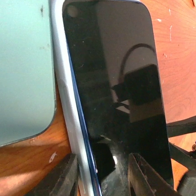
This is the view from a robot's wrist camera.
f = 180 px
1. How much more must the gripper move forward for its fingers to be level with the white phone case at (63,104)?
about 6 millimeters
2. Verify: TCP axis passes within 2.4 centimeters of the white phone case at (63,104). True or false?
false
